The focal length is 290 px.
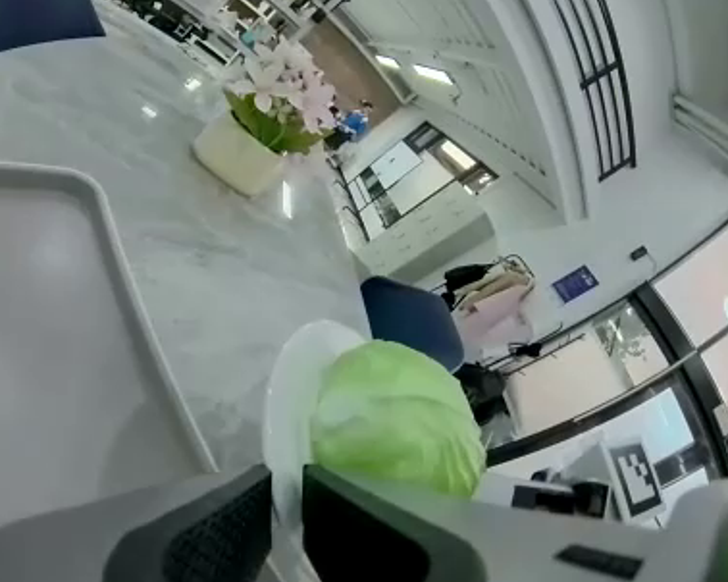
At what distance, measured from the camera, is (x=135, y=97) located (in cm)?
30.0

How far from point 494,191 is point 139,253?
5066mm

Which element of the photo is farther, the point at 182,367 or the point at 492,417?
the point at 492,417

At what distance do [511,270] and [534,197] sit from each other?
1.658 metres

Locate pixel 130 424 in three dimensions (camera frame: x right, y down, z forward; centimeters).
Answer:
(-12.4, 7.2, 11.4)

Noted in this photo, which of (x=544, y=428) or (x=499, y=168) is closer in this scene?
(x=544, y=428)

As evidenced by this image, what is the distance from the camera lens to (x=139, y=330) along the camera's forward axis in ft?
0.448

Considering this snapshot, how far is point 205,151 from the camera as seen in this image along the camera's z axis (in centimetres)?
33.3

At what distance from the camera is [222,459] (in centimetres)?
15.8

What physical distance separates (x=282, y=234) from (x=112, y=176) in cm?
24.7

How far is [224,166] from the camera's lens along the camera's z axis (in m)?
0.347

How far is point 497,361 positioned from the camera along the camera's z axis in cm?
301.1

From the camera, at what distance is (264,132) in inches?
13.44

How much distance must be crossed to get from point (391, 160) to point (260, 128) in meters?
6.197

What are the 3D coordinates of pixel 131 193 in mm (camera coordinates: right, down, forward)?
(-208, -100, 213)

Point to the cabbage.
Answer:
(397, 421)

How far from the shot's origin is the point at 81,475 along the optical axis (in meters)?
0.078

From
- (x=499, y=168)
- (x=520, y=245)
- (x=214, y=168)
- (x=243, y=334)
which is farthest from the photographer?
(x=499, y=168)
